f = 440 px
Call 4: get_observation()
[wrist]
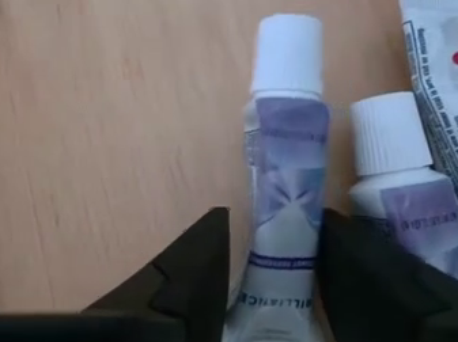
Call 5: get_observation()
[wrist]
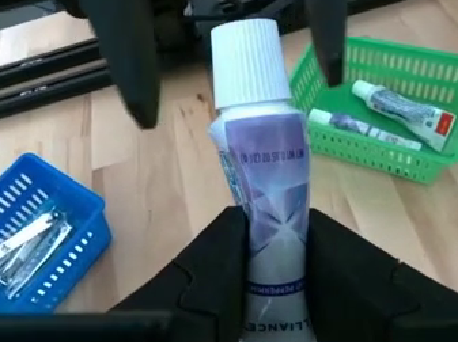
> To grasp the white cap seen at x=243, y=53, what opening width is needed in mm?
15 millimetres
